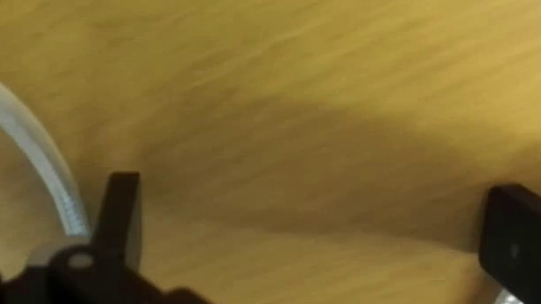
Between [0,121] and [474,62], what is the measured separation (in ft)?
0.356

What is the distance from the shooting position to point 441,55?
0.474ft

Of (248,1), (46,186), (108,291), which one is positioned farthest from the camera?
(46,186)

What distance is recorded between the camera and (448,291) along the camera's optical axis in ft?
0.581

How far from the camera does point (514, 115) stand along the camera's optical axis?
0.498 feet

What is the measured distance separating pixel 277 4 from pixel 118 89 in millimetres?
42

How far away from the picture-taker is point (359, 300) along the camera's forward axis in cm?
18.0

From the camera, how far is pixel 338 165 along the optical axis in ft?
0.521

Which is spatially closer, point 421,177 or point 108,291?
point 108,291

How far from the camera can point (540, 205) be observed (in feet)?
0.486

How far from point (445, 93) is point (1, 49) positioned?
0.334ft

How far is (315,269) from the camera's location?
175 millimetres

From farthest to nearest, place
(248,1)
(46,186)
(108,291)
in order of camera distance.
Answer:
(46,186)
(248,1)
(108,291)

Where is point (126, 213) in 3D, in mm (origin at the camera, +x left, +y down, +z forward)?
(30, 13, 133)

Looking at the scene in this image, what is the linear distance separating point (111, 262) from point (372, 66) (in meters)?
0.071

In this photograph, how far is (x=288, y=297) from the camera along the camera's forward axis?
18.0 centimetres

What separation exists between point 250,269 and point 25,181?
0.063 metres

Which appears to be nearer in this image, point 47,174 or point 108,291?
point 108,291

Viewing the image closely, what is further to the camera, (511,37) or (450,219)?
(450,219)

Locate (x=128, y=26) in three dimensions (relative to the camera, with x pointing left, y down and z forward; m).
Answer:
(0.032, -0.028, 0.141)

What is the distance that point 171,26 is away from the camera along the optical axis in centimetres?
14.2

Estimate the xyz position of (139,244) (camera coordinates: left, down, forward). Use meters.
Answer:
(0.030, 0.021, 0.146)

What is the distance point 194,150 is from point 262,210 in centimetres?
2.4
